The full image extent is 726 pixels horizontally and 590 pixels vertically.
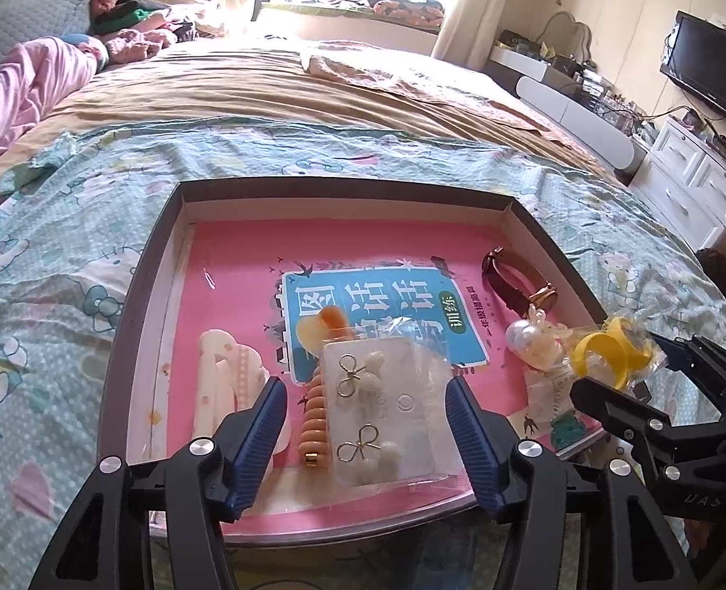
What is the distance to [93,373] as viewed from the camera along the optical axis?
134mm

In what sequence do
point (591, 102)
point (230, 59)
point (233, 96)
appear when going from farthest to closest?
point (591, 102), point (230, 59), point (233, 96)

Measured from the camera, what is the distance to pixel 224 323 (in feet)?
0.586

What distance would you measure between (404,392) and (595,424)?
0.156 metres

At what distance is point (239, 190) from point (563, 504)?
25.5 cm

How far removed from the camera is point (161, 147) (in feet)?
1.039

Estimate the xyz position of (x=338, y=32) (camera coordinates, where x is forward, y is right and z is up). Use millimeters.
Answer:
(1972, -195, 2066)

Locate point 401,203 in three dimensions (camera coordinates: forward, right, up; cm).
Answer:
(27.1, 3.2, 7.7)

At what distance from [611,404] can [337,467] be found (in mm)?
124

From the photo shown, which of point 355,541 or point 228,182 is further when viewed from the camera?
point 228,182

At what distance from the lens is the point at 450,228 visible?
286 mm

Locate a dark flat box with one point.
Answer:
[348, 191]

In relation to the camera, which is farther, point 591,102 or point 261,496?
point 591,102

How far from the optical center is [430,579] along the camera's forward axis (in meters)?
0.090

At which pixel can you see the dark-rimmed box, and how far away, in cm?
(151, 306), 15.6 cm

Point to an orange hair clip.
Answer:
(319, 407)

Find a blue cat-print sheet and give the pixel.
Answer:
(45, 295)

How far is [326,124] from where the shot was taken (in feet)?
1.379

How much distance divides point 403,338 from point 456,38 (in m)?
2.819

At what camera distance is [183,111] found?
411 millimetres

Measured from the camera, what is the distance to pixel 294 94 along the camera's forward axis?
51.1 cm
